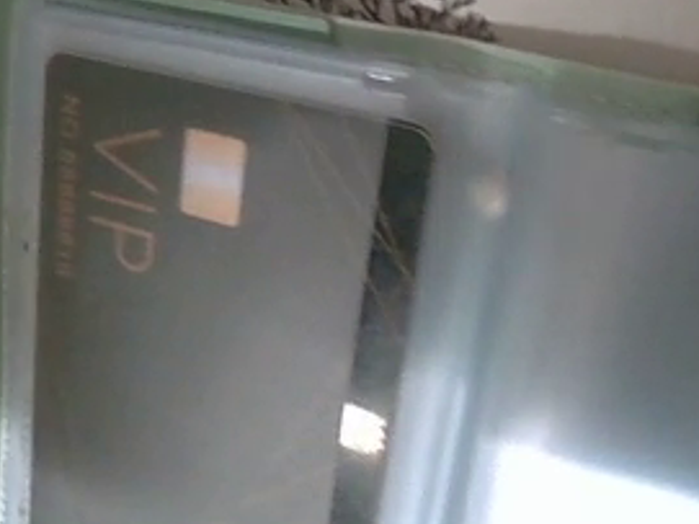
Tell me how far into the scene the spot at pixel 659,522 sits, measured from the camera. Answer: 4.6 inches
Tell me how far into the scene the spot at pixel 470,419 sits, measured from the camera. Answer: 4.9 inches
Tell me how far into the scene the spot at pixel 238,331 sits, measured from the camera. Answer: 5.5 inches
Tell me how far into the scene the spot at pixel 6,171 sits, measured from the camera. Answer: 6.0 inches
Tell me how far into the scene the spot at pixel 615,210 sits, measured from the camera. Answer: 4.4 inches
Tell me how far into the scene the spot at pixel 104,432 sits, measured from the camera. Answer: 6.1 inches
